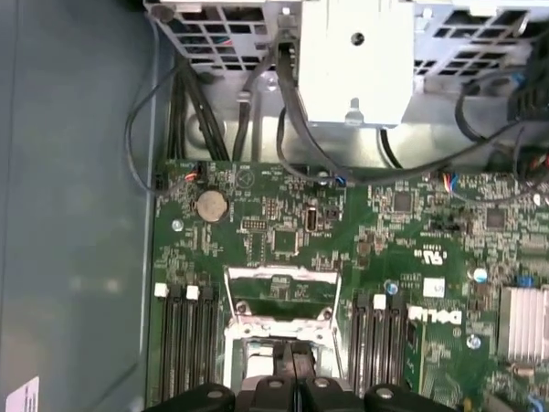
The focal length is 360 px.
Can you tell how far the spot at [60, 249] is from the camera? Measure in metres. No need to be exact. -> Approx. 0.15 meters.
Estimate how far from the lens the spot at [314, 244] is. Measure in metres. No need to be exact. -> Approx. 0.24 meters.
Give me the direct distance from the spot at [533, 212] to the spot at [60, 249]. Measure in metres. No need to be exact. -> Approx. 0.26 meters.
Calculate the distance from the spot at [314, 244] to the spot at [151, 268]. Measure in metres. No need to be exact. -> Approx. 0.11 meters.
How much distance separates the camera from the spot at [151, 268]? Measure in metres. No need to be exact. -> Approx. 0.24 meters.
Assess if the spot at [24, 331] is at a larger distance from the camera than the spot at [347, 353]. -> Nope.
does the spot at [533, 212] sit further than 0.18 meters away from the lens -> Yep.
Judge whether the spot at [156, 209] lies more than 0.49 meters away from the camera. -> Nope.
